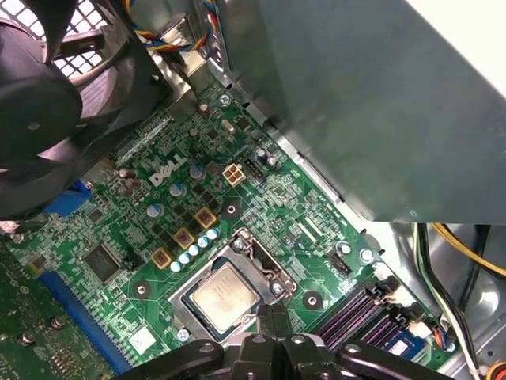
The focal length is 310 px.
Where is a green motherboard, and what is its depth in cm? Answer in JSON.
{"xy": [198, 181], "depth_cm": 20.1}
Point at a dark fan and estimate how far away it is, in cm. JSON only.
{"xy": [60, 123], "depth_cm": 11.3}
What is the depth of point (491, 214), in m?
0.086
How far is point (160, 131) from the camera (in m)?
0.205
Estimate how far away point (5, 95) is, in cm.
9.1
